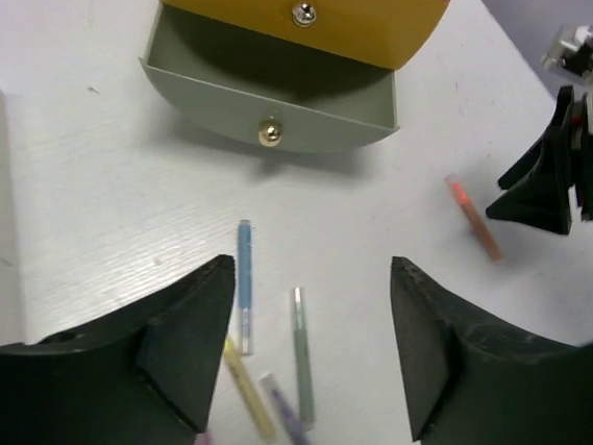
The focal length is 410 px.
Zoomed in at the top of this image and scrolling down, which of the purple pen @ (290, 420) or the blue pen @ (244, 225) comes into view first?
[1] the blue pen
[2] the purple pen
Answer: 1
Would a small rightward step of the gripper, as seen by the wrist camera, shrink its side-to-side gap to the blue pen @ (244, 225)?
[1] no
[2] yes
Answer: 1
